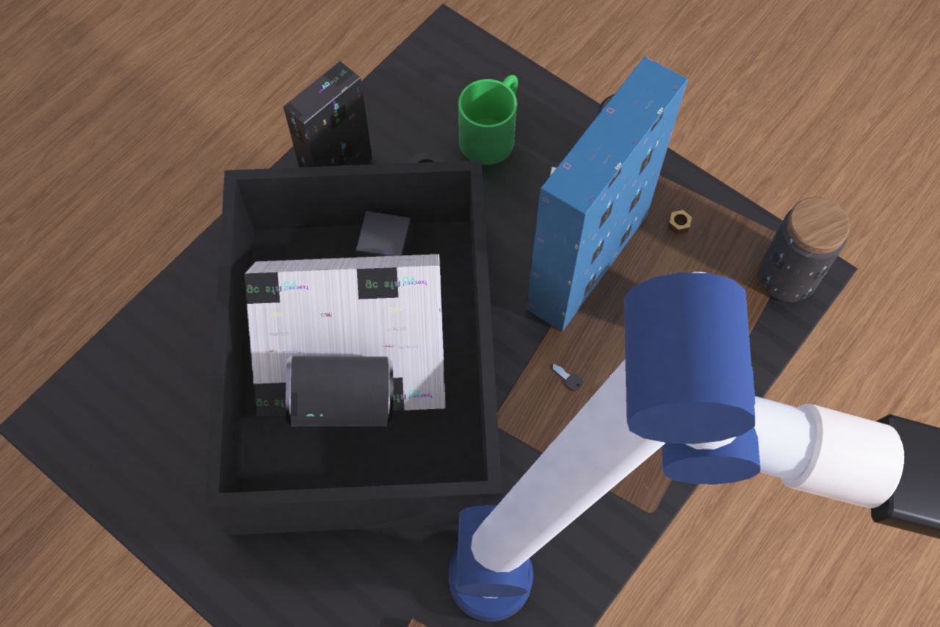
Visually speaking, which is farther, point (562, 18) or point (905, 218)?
point (562, 18)

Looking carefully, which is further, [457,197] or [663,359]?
[457,197]

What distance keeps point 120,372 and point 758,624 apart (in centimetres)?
127.5

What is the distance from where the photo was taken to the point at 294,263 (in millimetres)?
1192

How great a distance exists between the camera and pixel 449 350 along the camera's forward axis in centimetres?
127.2

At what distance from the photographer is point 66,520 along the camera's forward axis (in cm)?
203.7

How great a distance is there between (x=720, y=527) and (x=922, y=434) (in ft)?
4.212

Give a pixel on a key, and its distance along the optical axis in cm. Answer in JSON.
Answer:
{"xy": [569, 378], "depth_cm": 125.6}

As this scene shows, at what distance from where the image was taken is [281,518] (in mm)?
1128

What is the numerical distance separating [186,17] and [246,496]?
1790 mm

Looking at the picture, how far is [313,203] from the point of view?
1291 millimetres

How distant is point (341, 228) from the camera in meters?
1.343

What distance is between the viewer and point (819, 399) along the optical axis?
2.146 m

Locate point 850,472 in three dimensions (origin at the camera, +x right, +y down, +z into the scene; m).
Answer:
(0.270, 0.113, 0.757)

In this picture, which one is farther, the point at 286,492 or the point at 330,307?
the point at 330,307

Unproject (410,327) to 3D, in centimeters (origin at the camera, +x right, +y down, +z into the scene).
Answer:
(-6.5, 1.5, 115.9)

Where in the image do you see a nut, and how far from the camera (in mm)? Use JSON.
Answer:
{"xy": [681, 216], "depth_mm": 1346}

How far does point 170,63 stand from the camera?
2499 millimetres

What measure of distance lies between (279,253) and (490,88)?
339 millimetres
